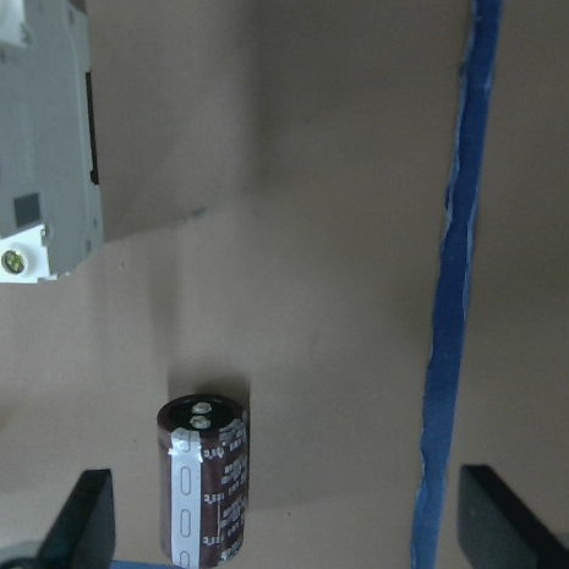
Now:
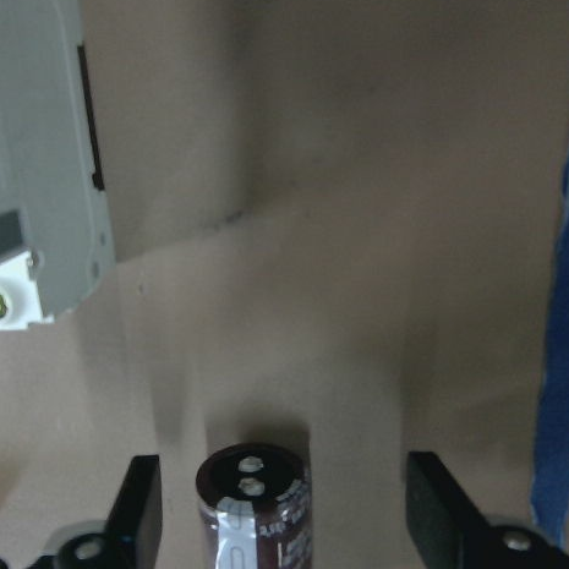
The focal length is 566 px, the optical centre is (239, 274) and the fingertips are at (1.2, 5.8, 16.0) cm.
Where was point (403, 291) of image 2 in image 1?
[327, 276]
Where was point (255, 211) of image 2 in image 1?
[216, 208]
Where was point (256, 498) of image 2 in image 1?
[203, 430]
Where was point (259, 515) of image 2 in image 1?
[204, 441]
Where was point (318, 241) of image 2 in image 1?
[264, 235]
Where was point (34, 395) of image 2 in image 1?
[29, 349]
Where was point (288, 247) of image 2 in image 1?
[240, 238]
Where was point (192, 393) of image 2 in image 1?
[159, 351]
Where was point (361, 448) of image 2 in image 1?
[290, 401]
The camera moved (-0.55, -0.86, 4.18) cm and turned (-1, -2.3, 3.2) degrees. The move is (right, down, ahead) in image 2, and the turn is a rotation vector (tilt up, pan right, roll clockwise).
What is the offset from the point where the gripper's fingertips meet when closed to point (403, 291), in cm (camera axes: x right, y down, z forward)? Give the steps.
Same point in image 1: (327, 276)
Lens distortion: small
Corrected for the turn = (327, 276) rotated by (1, 2.3, -3.2) degrees = (350, 261)
Shift in x = 350 - 403 = -53 px
Pixels from centre = 350 - 239 = 111 px
Depth = (focal length * move right - pixels from centre * move ahead) / shift = (566 * (-0.55) - 111 * 4.18) / (-53) = (-311.3 - 463.98) / (-53) = -775.28 / (-53) = 14.6 cm
Right of the camera = (x - centre x) * depth / focal length = (403 - 239) * 14.6 / 566 = 4.2 cm
Down from the camera = (y - centre y) * depth / focal length = (291 - 274) * 14.6 / 566 = 0.4 cm
From the fingertips = (right, down, depth) - fingertips = (4.2, 0.4, 14.6) - (1.2, 5.8, 16.0) = (3.0, -5.4, -1.4) cm
Between the fingers? no
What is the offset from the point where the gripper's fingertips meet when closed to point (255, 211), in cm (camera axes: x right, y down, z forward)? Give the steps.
Same point in image 1: (216, 208)
Lens distortion: small
Corrected for the turn = (216, 208) rotated by (1, 2.3, -3.2) degrees = (235, 199)
Shift in x = 235 - 255 = -20 px
Pixels from centre = 235 - 239 = -4 px
Depth = (focal length * move right - pixels from centre * move ahead) / shift = (566 * (-0.55) - (-4) * 4.18) / (-20) = (-311.3 - (-16.72)) / (-20) = -294.58 / (-20) = 14.7 cm
Right of the camera = (x - centre x) * depth / focal length = (255 - 239) * 14.7 / 566 = 0.4 cm
Down from the camera = (y - centre y) * depth / focal length = (211 - 274) * 14.7 / 566 = -1.6 cm
From the fingertips = (right, down, depth) - fingertips = (0.4, -1.6, 14.7) - (1.2, 5.8, 16.0) = (-0.8, -7.4, -1.3) cm
Between the fingers? no
